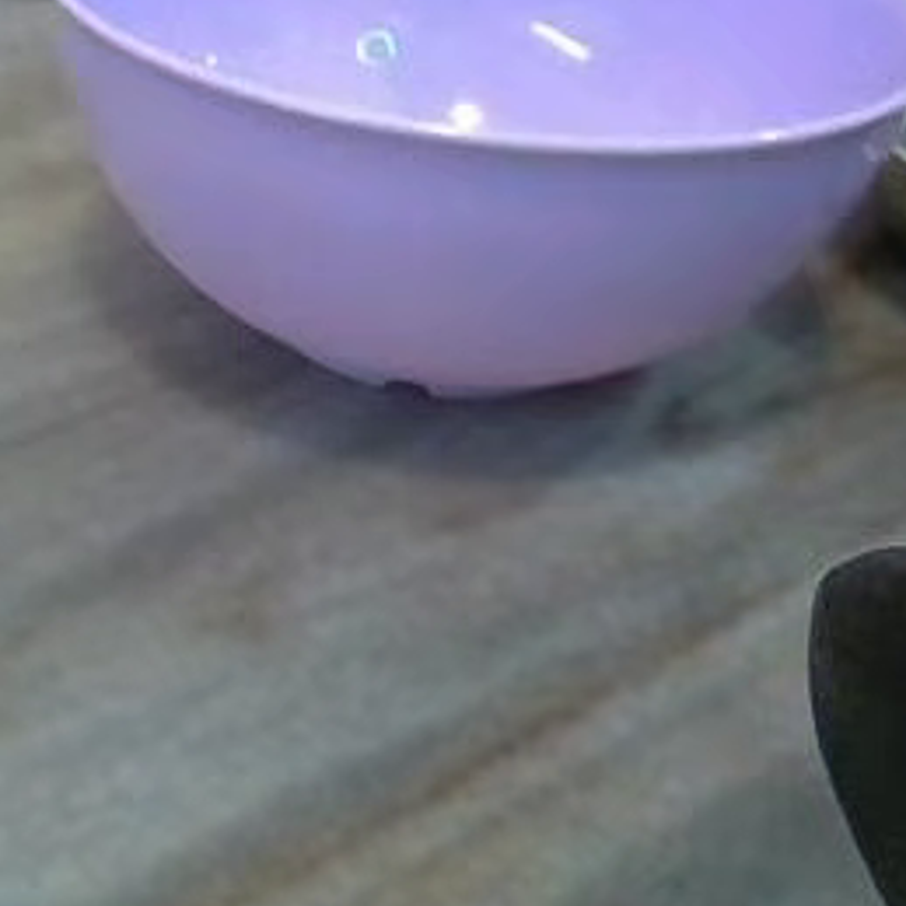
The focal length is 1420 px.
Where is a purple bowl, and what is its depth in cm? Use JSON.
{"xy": [494, 99], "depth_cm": 27.9}
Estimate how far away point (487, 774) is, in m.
0.170
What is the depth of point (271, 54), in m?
0.273
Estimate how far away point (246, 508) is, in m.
0.209
